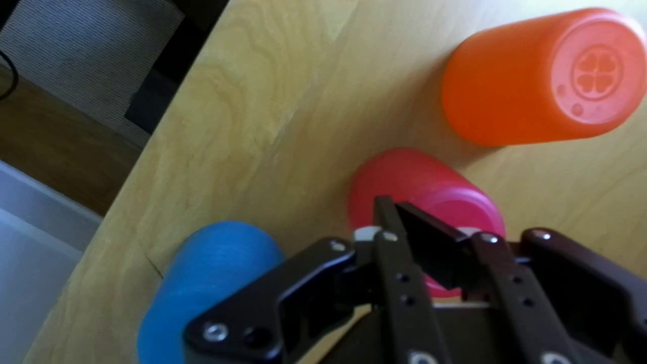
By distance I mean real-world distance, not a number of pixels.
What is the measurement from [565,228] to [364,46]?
191 millimetres

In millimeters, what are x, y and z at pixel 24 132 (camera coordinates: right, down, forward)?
(-777, -131, 956)

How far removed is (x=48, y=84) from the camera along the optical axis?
939 millimetres

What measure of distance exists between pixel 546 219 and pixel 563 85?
13.5 cm

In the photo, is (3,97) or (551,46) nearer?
(551,46)

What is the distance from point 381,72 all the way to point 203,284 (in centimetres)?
16.2

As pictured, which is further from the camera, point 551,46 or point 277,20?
point 277,20

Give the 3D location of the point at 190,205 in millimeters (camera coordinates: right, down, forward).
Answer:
(-88, 14, 241)

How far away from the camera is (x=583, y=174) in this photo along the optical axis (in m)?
0.259

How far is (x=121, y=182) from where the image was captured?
99.5 centimetres

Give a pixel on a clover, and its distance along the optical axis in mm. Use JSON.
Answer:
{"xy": [597, 72], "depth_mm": 160}

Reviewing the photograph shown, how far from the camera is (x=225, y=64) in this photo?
22.8cm

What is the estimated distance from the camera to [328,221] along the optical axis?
25.0cm

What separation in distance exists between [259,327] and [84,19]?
1103 mm

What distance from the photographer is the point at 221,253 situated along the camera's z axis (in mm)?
204

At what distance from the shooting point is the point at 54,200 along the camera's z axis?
952mm

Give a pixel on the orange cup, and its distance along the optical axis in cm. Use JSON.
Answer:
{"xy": [536, 81], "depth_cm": 16.3}

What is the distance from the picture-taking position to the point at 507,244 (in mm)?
119

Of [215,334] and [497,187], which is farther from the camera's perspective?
[497,187]
